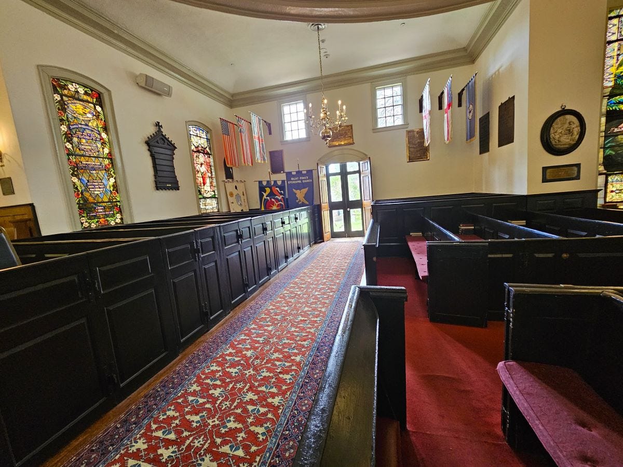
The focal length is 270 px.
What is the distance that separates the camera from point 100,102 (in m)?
4.77

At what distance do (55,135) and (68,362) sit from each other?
399 centimetres

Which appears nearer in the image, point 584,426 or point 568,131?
point 584,426

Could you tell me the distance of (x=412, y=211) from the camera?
5137 mm

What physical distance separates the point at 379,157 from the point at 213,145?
15.7 feet

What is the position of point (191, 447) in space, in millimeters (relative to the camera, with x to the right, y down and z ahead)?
(-724, 1287, 1599)

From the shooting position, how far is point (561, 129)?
4270mm

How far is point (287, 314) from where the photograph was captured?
10.7 ft

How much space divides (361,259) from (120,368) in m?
4.33

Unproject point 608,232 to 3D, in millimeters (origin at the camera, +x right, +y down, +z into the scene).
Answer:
(3073, -8, 2744)

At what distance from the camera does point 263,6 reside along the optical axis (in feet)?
13.1

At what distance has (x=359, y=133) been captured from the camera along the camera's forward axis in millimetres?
7734

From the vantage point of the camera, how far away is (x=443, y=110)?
22.8ft

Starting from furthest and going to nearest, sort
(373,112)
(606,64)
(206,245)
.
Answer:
(373,112), (606,64), (206,245)

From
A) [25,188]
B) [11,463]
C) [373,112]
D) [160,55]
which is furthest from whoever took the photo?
[373,112]

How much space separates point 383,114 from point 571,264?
6470mm

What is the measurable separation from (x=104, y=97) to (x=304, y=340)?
548 centimetres

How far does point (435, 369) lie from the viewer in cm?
200

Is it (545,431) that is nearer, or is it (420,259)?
(545,431)

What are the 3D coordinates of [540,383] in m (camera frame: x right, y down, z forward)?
(0.98, 0.64, 1.13)

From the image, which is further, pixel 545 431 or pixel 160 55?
pixel 160 55

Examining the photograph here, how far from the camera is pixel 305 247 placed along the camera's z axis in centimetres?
679

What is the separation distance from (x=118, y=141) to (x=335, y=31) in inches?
197
